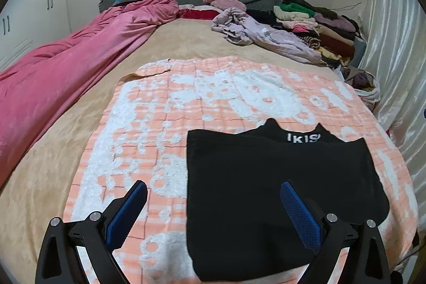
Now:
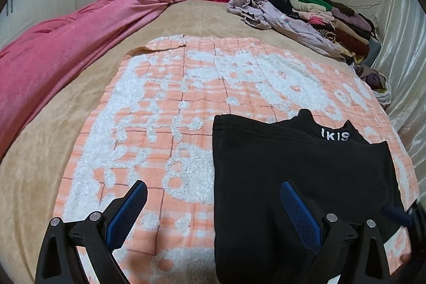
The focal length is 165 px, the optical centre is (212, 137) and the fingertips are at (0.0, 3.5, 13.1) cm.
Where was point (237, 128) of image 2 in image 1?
[204, 140]
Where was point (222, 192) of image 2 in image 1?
[192, 190]
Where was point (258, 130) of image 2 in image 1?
[223, 140]
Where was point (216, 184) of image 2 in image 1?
[188, 183]
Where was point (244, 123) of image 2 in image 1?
[211, 136]
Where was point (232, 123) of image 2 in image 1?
[200, 136]
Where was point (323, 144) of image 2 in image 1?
[288, 147]
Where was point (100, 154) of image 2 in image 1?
[102, 165]
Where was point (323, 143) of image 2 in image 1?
[289, 146]
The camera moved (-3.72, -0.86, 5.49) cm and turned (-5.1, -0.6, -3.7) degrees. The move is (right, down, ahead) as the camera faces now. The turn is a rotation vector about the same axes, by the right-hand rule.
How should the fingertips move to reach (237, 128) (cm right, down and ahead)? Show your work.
Same point in image 1: (204, 140)
Lens distortion: small
With the camera's turn undone = (204, 140) rotated by (5.1, 0.6, 3.7) degrees = (206, 125)
Disparity in x = 206 − 237 = -31 px
Pixels from centre = 206 − 212 = -6 px
Depth = (focal length × move right − pixels from centre × move ahead) / disparity = (165 × (-3.72) − (-6) × 5.49) / (-31) = (-613.8 − (-32.94)) / (-31) = -580.86 / (-31) = 18.7 cm
Right of the camera = (x − centre x) × depth / focal length = (237 − 212) × 18.7 / 165 = 2.8 cm
Down from the camera = (y − centre y) × depth / focal length = (128 − 137) × 18.7 / 165 = -1.0 cm
Offset = (right, down, depth) − fingertips = (2.8, -1.0, 18.7) − (0.0, 3.5, 13.1) = (2.8, -4.5, 5.6) cm
Between the fingers? no
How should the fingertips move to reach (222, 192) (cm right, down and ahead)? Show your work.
Same point in image 1: (192, 190)
Lens distortion: small
With the camera's turn undone = (192, 190) rotated by (5.1, 0.6, 3.7) degrees = (191, 173)
Disparity in x = 191 − 222 = -31 px
Pixels from centre = 191 − 212 = -21 px
Depth = (focal length × move right − pixels from centre × move ahead) / disparity = (165 × (-3.72) − (-21) × 5.49) / (-31) = (-613.8 − (-115.29)) / (-31) = -498.51 / (-31) = 16.1 cm
Right of the camera ≈ 1.0 cm
Down from the camera ≈ 5.6 cm
Offset = (right, down, depth) − fingertips = (1.0, 5.6, 16.1) − (0.0, 3.5, 13.1) = (1.0, 2.1, 3.0) cm
Between the fingers? no
